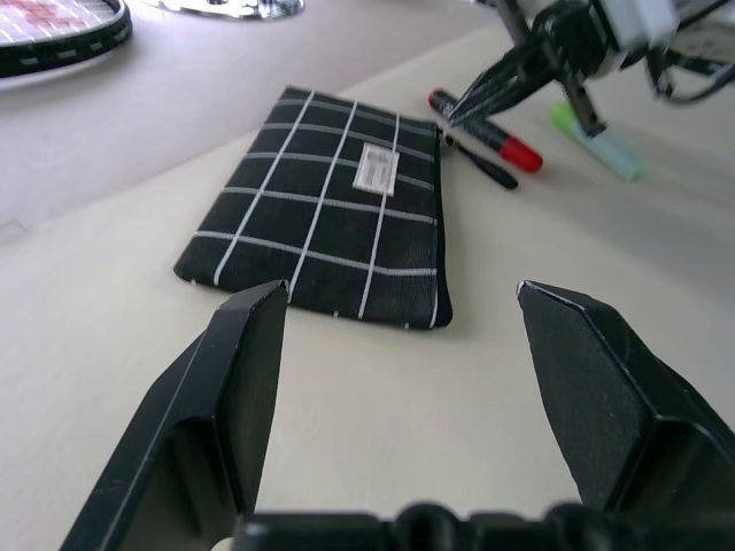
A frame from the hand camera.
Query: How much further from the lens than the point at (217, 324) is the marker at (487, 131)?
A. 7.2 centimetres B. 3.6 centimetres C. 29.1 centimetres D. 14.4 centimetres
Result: C. 29.1 centimetres
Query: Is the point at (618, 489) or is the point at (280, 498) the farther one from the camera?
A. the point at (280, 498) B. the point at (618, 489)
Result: A. the point at (280, 498)
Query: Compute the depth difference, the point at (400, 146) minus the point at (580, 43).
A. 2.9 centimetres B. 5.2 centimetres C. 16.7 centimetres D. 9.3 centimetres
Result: B. 5.2 centimetres
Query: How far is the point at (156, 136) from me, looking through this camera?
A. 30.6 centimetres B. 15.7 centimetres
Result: A. 30.6 centimetres
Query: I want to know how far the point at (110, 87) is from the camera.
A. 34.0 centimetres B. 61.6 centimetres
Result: A. 34.0 centimetres
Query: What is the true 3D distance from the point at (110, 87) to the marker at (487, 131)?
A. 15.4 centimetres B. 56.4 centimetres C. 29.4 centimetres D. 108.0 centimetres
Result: C. 29.4 centimetres
